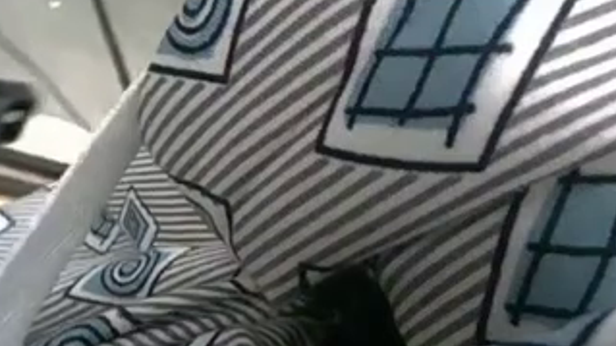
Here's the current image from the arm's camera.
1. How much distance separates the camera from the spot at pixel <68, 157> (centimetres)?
100.3 cm
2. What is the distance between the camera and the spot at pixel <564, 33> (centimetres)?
6.3 cm
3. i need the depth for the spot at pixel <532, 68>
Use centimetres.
6.3 cm
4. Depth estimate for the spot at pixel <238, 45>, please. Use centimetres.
8.2 cm
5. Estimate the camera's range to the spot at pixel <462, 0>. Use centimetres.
6.7 cm
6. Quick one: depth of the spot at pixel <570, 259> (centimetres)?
6.1 cm
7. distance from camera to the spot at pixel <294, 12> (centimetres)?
7.8 cm
